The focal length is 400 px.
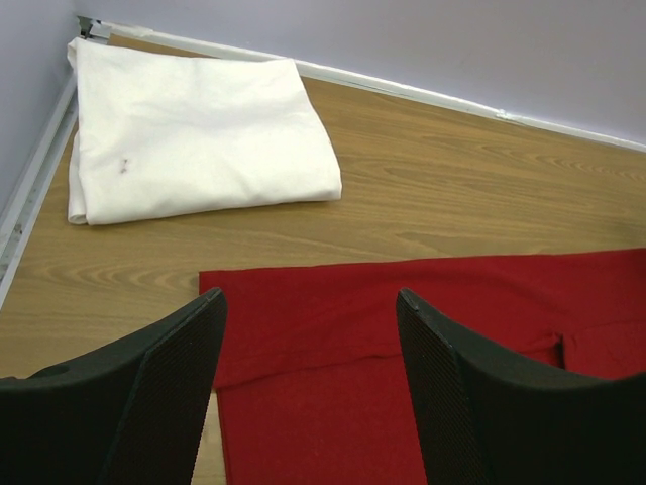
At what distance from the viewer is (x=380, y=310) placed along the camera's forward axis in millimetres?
398

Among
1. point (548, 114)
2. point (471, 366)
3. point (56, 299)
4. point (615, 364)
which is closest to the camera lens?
point (471, 366)

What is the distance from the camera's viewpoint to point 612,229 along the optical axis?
56.1cm

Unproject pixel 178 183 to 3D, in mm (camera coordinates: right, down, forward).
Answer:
(-139, -60, 370)

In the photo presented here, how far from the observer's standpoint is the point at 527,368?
7.5cm

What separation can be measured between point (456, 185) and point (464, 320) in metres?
0.188

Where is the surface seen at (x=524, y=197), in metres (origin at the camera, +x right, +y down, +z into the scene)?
(0.275, -0.069, 0.543)

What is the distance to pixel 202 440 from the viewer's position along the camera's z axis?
0.312 metres

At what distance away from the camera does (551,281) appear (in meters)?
0.477

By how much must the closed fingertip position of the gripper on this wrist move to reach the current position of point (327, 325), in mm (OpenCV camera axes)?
(8, 56, 226)

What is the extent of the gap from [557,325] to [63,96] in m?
0.632

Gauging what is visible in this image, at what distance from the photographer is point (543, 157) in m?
0.598

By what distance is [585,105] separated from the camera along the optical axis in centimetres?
62.6

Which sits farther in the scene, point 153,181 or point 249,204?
point 249,204

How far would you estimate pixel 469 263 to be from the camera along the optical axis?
45.6 centimetres

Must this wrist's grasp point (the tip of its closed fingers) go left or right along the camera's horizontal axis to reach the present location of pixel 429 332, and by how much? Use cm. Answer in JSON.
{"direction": "right", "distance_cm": 3.4}

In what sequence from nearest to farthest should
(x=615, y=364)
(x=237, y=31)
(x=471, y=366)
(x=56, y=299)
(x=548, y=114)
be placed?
1. (x=471, y=366)
2. (x=56, y=299)
3. (x=615, y=364)
4. (x=237, y=31)
5. (x=548, y=114)

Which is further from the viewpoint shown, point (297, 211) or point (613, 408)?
point (297, 211)

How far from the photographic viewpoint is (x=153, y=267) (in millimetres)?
365

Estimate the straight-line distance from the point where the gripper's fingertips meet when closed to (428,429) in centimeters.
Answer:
6.3

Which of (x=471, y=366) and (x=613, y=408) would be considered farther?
(x=471, y=366)

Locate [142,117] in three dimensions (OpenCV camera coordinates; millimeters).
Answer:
(-188, -133, 402)

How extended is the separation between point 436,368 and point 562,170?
0.617 metres

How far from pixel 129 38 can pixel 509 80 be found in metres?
0.528

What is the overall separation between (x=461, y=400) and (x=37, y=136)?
0.500 metres

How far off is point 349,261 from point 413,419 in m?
0.165

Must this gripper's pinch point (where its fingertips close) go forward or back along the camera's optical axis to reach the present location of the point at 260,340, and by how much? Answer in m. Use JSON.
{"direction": "forward", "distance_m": 0.203}
